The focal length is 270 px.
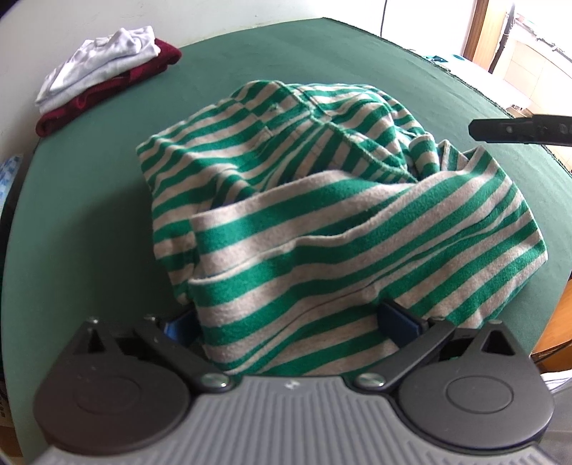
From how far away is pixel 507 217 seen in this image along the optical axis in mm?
141

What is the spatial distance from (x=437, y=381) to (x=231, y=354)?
81mm

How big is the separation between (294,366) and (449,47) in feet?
5.09

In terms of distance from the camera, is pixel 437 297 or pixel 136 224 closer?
pixel 437 297

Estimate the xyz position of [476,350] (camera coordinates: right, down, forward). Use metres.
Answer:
(0.058, 0.036, 0.065)

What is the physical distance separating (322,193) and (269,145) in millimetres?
62

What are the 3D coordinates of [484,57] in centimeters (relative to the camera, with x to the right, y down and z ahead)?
(116.8, -111.8, 101.3)

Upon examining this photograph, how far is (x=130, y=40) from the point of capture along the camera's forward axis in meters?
0.29

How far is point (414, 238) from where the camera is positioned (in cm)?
12.3

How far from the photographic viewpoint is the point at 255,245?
0.11 meters

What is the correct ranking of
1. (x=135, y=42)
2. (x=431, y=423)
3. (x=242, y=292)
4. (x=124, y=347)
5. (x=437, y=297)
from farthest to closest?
1. (x=135, y=42)
2. (x=437, y=297)
3. (x=242, y=292)
4. (x=124, y=347)
5. (x=431, y=423)

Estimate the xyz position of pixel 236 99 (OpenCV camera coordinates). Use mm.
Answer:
(-46, -109, 183)

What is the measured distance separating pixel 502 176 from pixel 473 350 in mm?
134

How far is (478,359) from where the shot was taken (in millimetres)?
60

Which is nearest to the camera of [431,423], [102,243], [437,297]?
[431,423]

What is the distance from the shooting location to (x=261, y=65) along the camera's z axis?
0.36m

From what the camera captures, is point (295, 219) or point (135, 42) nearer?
point (295, 219)

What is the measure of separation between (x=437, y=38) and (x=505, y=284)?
132.3cm

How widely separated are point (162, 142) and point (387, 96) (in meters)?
0.21

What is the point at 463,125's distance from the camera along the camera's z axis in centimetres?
27.5

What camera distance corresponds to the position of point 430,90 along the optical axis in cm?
32.7

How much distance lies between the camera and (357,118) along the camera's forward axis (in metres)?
0.17

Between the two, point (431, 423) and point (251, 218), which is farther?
point (251, 218)
